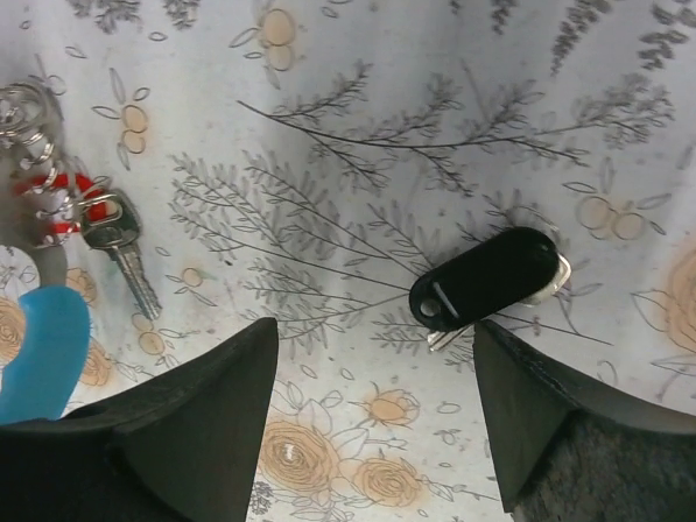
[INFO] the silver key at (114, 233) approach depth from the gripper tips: 3.8 centimetres
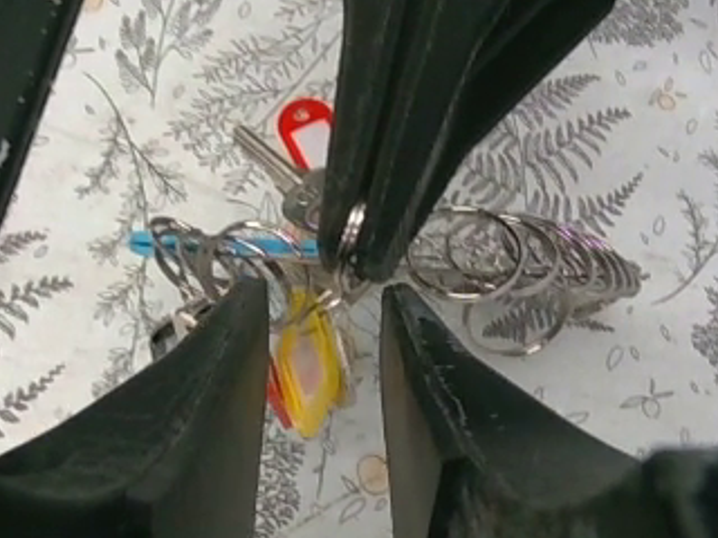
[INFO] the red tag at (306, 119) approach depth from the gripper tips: 15.5 centimetres
